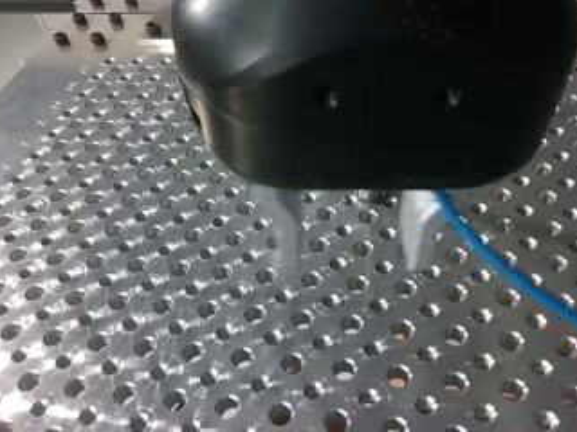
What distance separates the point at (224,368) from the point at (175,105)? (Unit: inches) 7.2in.
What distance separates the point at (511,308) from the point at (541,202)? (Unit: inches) 2.5in.
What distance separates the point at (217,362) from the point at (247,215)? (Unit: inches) 3.1in.
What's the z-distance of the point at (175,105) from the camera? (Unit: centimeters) 33.7cm.
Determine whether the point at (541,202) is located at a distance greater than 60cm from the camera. No.
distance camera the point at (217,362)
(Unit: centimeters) 21.3cm.
